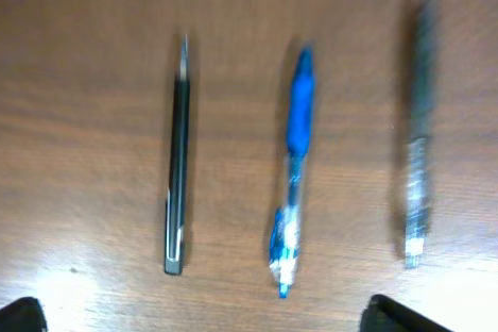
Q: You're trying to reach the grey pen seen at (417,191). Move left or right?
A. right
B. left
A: A. right
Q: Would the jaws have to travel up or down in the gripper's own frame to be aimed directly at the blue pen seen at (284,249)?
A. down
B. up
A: A. down
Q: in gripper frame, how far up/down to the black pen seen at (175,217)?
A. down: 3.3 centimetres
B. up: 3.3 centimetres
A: A. down: 3.3 centimetres
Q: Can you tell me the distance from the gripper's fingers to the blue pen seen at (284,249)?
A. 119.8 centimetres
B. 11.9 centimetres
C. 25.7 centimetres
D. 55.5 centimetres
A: B. 11.9 centimetres
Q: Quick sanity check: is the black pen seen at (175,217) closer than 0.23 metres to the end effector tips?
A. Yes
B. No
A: A. Yes
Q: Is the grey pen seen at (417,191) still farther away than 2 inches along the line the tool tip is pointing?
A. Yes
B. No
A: A. Yes
